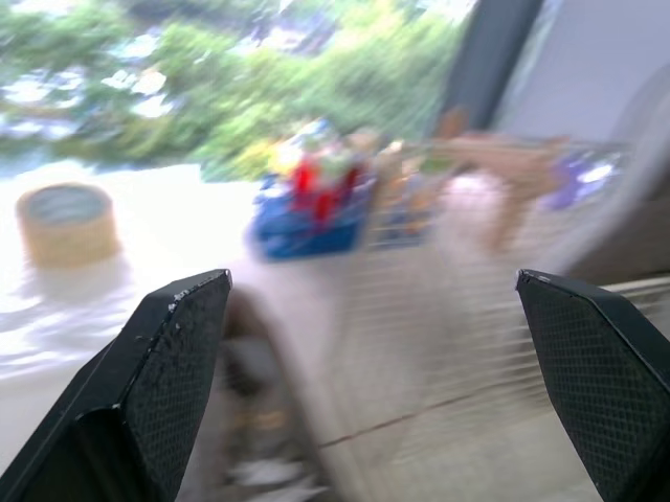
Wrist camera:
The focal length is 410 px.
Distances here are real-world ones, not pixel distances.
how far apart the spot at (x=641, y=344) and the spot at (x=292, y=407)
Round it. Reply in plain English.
I get 24 cm.
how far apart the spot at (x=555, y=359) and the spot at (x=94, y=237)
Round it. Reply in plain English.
I get 36 cm.
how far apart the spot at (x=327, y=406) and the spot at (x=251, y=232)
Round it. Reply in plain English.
I get 20 cm.
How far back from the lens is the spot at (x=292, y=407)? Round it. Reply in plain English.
Around 27 cm.
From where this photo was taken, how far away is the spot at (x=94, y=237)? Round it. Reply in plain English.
That's 34 cm.
